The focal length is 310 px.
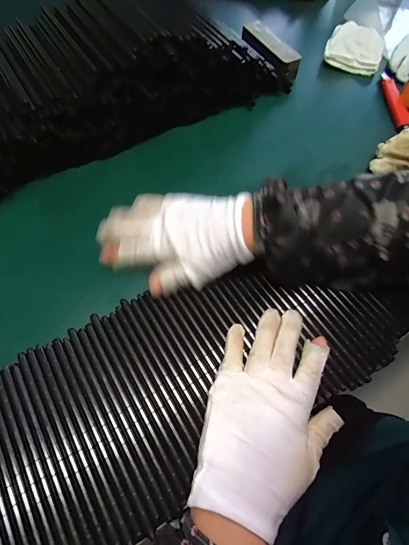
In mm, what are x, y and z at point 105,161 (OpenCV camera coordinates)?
(-130, -145, 403)

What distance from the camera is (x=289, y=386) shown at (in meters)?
0.25

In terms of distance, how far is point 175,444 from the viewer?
0.25 metres

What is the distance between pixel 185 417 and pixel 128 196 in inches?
10.93

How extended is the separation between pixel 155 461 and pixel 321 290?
0.22 m

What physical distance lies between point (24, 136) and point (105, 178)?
0.316 ft

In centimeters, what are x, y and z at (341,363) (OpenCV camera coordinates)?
(12.4, 8.3, 28.0)

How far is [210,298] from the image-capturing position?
31.2 cm

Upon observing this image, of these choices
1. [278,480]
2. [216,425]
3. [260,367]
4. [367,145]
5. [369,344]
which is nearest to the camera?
[278,480]

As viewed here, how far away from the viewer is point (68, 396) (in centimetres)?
26.8

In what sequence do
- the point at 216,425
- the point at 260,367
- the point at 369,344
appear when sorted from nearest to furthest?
the point at 216,425
the point at 260,367
the point at 369,344

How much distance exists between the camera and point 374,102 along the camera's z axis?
0.47 m

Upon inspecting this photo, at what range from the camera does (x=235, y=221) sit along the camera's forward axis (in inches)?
10.89

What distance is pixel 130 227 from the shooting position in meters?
0.33

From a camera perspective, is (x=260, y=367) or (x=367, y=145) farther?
(x=367, y=145)

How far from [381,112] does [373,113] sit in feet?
0.04

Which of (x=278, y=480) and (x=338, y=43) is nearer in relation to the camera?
(x=278, y=480)

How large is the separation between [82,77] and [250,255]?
0.941ft

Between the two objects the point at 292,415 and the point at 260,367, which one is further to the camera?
the point at 260,367

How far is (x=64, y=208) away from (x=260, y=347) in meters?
0.29

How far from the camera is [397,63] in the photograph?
500 mm

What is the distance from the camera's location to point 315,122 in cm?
45.6

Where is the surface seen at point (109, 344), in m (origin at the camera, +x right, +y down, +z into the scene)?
(-0.089, 0.067, 0.288)
